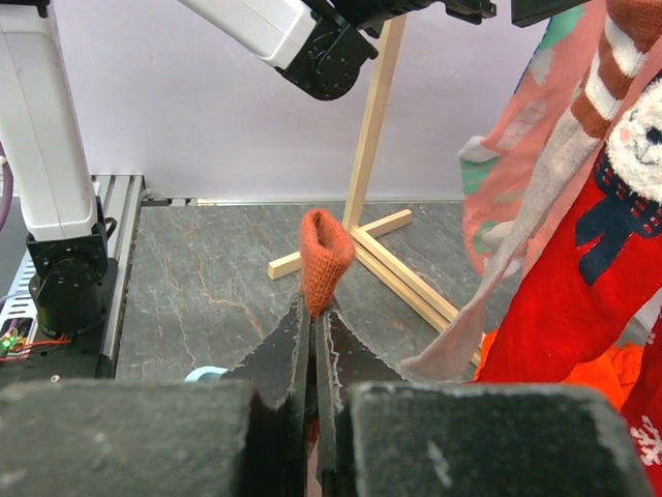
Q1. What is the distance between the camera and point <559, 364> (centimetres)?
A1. 19.2 cm

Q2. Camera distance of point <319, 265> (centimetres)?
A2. 12.0 cm

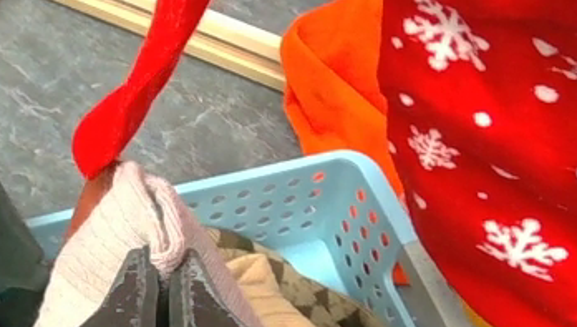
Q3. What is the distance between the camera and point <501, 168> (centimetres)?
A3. 19.8 cm

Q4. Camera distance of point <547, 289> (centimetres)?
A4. 21.2 cm

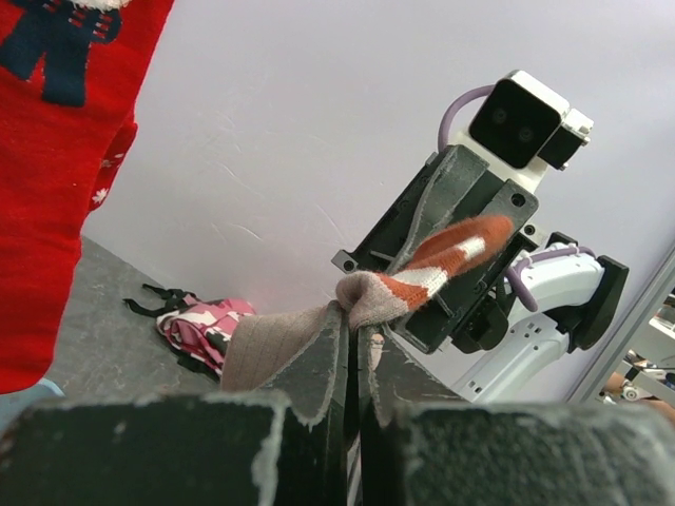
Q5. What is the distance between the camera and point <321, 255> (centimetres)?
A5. 84.5 cm

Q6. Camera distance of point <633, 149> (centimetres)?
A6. 70.8 cm

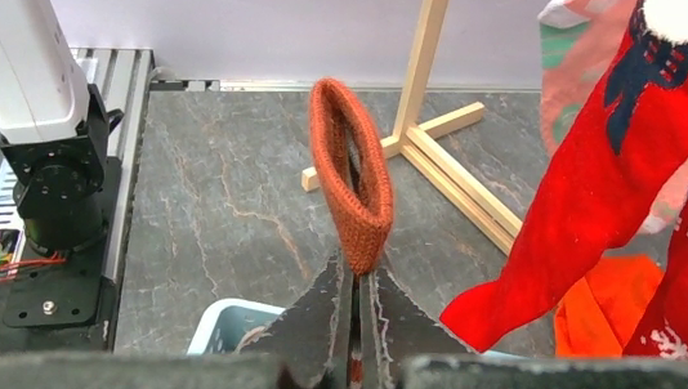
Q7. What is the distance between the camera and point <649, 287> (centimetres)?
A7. 48.9 cm

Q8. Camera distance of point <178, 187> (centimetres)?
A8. 59.6 cm

